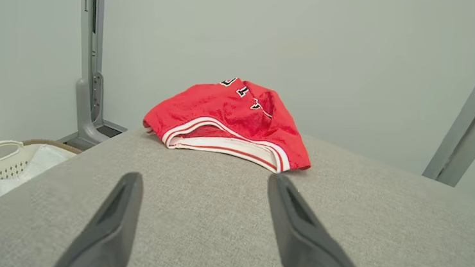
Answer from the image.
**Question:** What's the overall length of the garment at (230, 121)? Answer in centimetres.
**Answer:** 21.0

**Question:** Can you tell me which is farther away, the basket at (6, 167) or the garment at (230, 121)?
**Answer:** basket

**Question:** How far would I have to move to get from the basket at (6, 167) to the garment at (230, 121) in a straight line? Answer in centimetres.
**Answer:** 57.0

